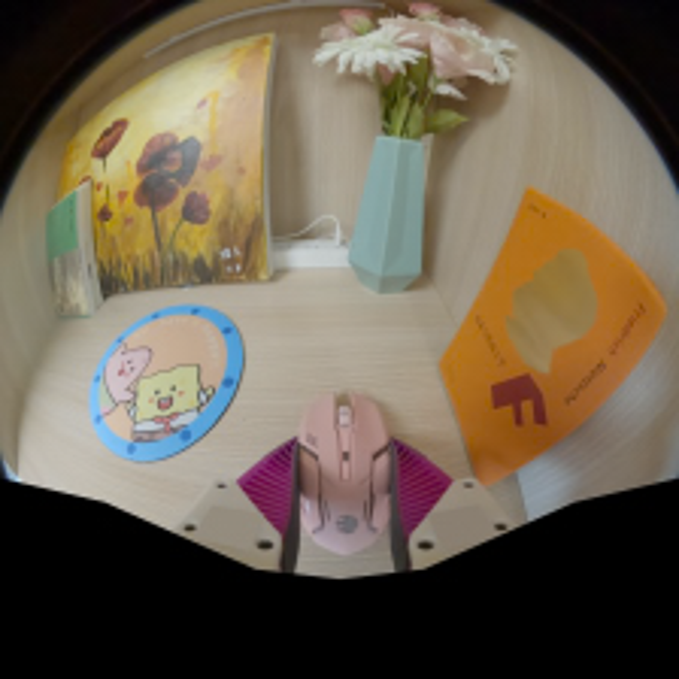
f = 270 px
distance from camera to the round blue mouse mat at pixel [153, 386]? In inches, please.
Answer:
8.6 inches
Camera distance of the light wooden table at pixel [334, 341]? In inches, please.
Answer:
11.0 inches
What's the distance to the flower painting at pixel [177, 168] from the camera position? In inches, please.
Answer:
9.5 inches
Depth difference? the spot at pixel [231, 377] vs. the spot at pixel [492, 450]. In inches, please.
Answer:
3.1 inches
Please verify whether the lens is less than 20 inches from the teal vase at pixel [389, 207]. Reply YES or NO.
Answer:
YES
